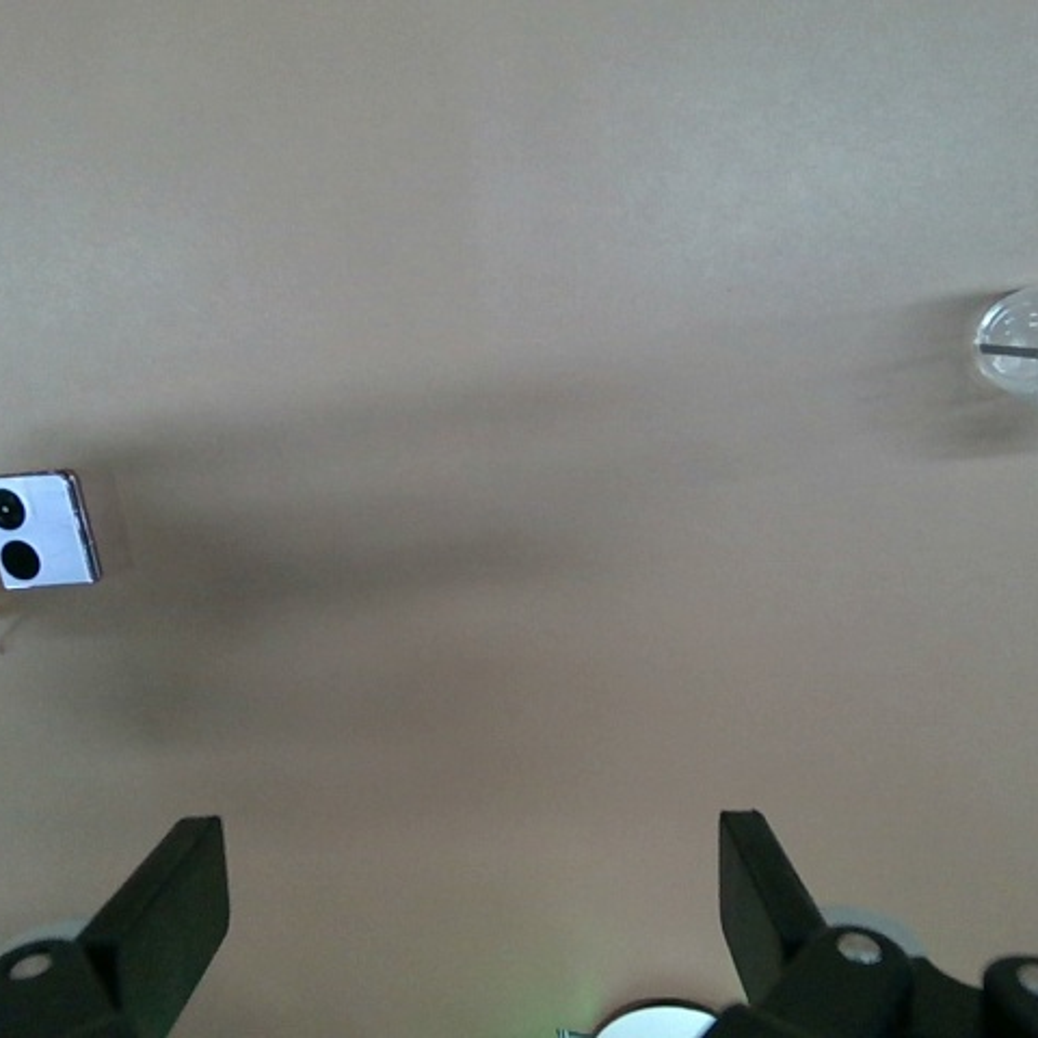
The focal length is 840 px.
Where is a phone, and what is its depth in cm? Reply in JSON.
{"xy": [37, 530], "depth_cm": 61.0}
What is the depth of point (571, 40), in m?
0.489
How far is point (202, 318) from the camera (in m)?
0.566
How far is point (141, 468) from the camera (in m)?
0.603
